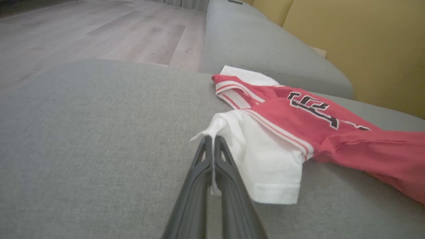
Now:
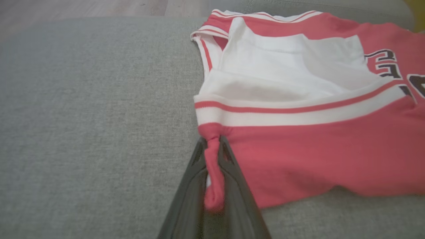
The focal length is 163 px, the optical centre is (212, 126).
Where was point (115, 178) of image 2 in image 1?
[140, 140]
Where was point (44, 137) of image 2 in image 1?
[101, 118]
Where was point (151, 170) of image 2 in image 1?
[159, 138]
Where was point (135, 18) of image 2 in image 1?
[154, 67]
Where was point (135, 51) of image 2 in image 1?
[154, 85]
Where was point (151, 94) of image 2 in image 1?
[162, 107]
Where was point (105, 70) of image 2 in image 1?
[136, 92]
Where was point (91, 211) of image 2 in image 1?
[127, 151]
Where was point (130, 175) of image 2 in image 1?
[148, 139]
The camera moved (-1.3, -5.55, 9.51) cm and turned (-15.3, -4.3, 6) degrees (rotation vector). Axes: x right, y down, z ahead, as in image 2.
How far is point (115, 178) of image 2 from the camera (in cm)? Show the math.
Same point in image 1: (140, 140)
Lens distortion: small
Corrected for the turn = (140, 140) rotated by (15.3, 4.3, -6) degrees = (153, 103)
Parallax in y = 103 - 178 = -75 px
Pixels from centre = 103 - 126 = -23 px
Depth = (focal length × move down - pixels from centre × move ahead) / parallax = (163 × (-5.55) - (-23) × 9.51) / (-75) = (-904.65 - (-218.73)) / (-75) = -685.92 / (-75) = 9.1 cm
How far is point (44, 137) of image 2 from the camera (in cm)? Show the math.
Same point in image 1: (101, 118)
Lens distortion: too large to triangulate
Depth by eye ≈ 10.2 cm
